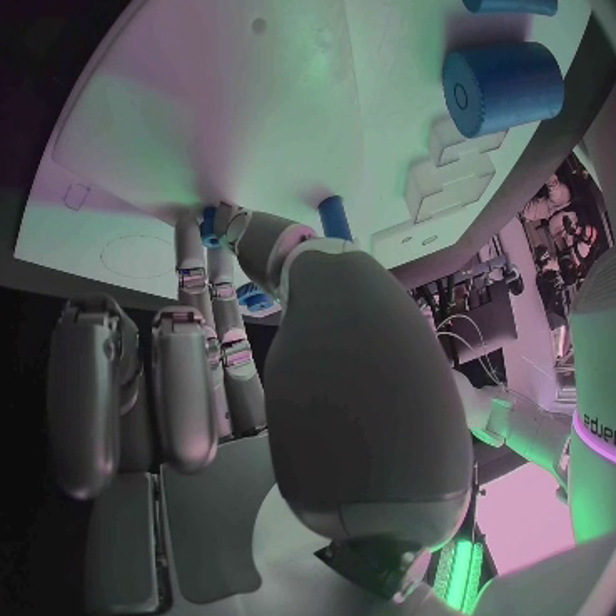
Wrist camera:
Operator: I need to know: is the spot at pixel (237, 146) nearer the camera than the spot at pixel (194, 107) is?
Robot: no
Operator: What's the additional depth of the spot at pixel (408, 139) compared with the spot at pixel (318, 106) (cm)? Digits only.
Robot: 3.5
Operator: Measure the straight-line distance from the spot at pixel (237, 146) to the spot at pixel (284, 154). Use cm. Digits only.
Robot: 2.4
